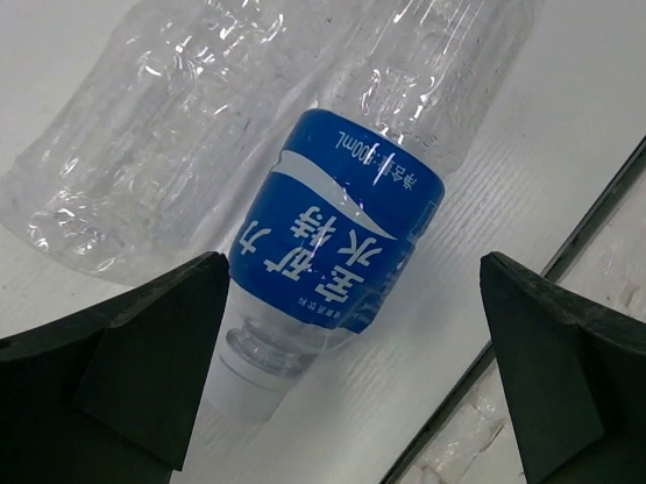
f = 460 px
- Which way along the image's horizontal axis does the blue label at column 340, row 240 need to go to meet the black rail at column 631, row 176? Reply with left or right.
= right
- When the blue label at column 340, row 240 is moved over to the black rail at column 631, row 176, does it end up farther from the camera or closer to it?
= farther
